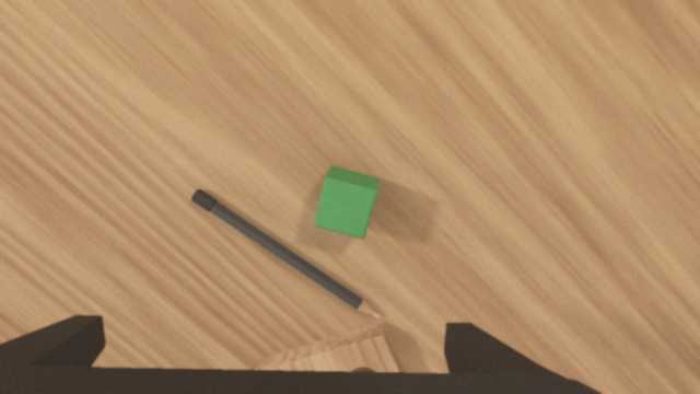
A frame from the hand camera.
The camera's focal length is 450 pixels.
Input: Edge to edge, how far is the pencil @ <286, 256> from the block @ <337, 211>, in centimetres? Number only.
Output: 2.9
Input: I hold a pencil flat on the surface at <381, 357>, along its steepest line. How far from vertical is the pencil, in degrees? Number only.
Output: 90
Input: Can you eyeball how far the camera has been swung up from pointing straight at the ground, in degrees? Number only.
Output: 18
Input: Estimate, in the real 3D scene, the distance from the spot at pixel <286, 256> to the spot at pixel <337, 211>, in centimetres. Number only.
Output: 5.0
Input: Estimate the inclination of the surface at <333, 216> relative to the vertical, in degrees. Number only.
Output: 90
